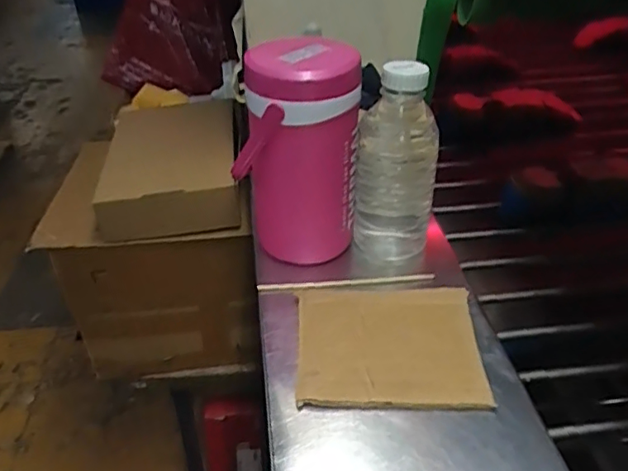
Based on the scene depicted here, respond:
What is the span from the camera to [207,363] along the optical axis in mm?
1043

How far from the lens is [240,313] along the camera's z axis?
0.991m

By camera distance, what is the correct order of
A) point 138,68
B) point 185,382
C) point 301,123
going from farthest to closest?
1. point 138,68
2. point 185,382
3. point 301,123

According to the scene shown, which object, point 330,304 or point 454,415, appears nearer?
point 454,415

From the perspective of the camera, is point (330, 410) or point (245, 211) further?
point (245, 211)

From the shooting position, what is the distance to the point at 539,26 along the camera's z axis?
4.527 ft

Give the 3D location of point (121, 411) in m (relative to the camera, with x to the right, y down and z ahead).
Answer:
(-0.484, 0.442, 1.456)

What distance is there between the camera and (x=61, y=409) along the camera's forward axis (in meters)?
1.499

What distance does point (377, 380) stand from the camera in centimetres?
53.7

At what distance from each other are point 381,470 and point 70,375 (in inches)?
52.93

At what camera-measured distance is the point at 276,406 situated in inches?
20.69

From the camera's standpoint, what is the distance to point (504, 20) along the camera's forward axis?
4.298 feet

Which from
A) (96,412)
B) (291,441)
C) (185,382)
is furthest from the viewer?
(96,412)

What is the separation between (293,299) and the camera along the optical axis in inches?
24.80

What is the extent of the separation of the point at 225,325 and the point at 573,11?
111.3cm

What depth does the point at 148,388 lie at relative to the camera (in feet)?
5.015

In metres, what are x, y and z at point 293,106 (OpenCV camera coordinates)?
(-0.020, -0.125, 0.562)

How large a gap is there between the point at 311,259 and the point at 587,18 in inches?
44.66

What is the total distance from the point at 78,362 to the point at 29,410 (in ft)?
0.546

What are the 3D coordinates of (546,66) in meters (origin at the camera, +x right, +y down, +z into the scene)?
(0.590, -0.429, 1.473)

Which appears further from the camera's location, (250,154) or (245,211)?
(245,211)

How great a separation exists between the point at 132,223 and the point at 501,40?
3.174 feet

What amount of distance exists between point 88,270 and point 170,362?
9.52 inches
